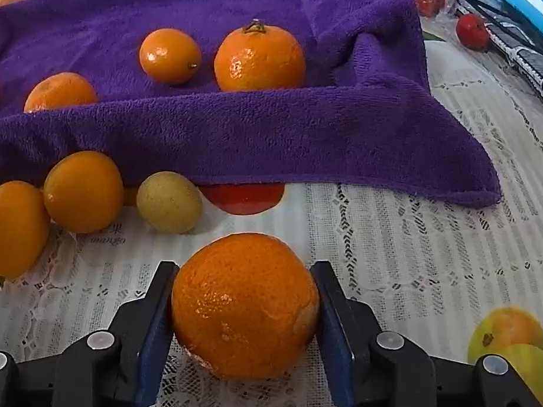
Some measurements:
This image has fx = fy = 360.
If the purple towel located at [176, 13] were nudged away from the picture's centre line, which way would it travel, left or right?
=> Left
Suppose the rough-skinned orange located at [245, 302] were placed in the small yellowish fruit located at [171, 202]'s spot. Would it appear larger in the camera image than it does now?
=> No
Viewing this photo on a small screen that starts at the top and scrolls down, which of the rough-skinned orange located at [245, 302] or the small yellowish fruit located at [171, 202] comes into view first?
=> The small yellowish fruit
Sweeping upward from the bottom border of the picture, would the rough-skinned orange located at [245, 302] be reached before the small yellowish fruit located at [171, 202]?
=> Yes
